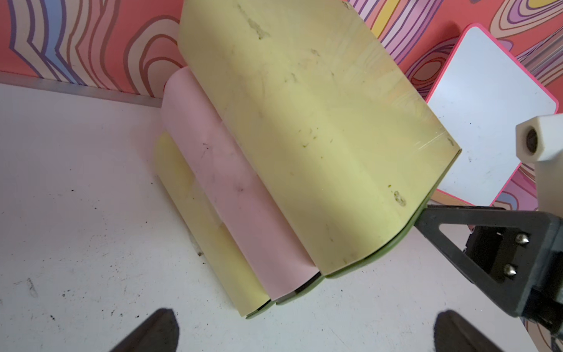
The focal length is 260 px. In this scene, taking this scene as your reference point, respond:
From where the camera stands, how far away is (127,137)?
343mm

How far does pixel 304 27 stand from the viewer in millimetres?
188

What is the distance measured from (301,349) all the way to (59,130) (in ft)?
1.161

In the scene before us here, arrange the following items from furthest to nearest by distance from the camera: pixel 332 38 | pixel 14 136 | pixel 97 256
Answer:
1. pixel 14 136
2. pixel 97 256
3. pixel 332 38

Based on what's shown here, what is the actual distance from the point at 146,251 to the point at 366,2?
423mm

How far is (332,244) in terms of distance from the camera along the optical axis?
0.158 metres

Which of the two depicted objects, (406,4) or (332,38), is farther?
(406,4)

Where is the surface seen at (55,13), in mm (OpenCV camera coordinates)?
(-234, -160, 305)

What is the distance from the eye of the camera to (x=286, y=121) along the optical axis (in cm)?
15.3

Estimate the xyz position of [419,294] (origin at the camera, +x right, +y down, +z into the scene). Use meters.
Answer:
(0.245, 0.196, 0.425)

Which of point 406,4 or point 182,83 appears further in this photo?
point 406,4

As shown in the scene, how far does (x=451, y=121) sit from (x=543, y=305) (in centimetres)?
40.5

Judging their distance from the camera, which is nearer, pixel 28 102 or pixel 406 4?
pixel 28 102

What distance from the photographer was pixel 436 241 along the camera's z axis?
183 millimetres

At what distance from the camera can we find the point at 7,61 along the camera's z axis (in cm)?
33.0

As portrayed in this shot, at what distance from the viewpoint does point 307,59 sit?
16.8cm

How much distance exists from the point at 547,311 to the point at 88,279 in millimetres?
360

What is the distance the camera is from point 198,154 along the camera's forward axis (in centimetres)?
23.0

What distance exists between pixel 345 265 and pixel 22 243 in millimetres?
278

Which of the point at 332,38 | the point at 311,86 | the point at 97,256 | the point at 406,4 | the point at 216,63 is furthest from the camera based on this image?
the point at 406,4

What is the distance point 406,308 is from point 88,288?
1.371 ft

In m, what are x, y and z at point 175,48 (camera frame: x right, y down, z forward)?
(-0.138, -0.159, 0.366)

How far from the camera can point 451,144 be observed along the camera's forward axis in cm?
22.8
